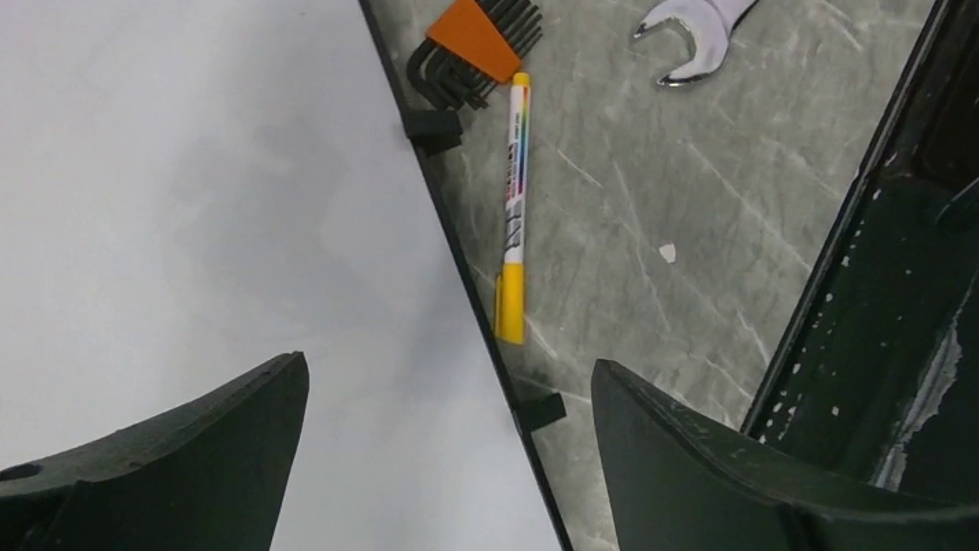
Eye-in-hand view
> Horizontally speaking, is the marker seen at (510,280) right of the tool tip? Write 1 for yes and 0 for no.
1
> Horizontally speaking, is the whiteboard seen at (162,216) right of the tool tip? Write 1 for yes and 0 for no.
0
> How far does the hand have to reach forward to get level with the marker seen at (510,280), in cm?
~12.3 cm
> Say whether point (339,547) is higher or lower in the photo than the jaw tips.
lower
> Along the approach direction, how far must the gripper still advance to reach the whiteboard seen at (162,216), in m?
~0.091 m
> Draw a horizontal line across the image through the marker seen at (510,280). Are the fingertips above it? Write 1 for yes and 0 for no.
0
